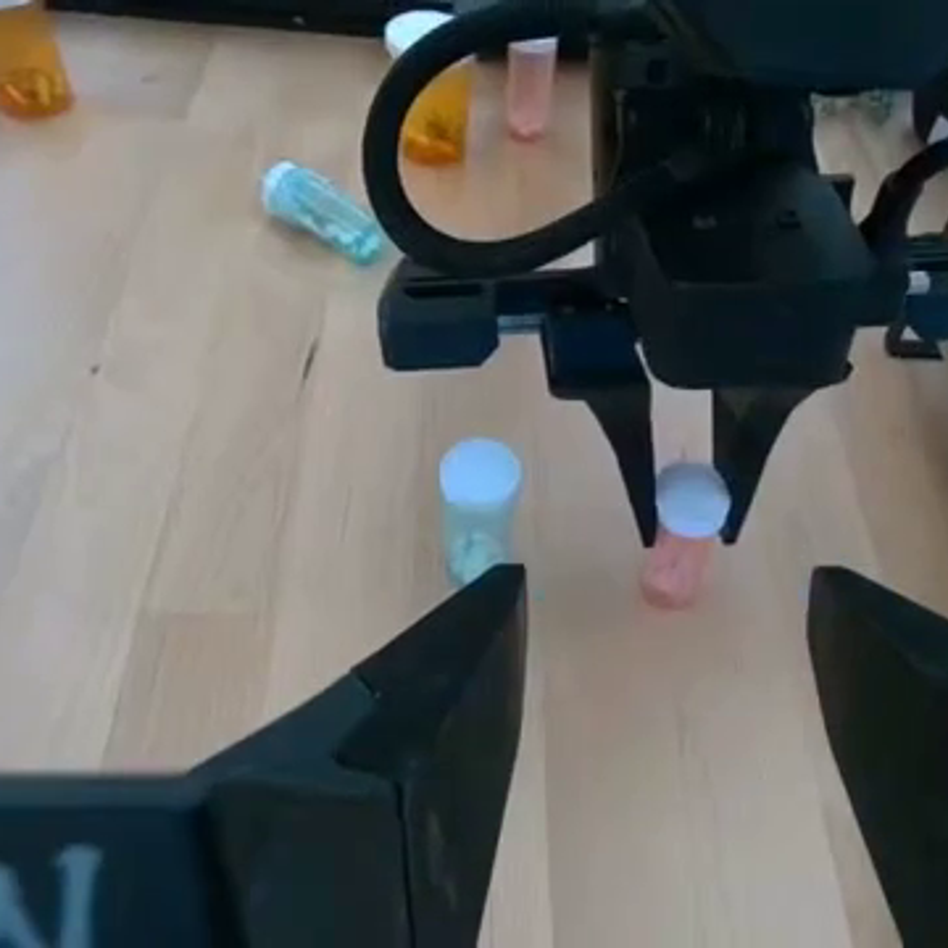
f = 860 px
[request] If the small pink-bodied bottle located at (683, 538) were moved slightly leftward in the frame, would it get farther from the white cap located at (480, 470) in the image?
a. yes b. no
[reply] b. no
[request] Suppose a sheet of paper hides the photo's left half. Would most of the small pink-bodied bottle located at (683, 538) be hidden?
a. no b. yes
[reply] a. no
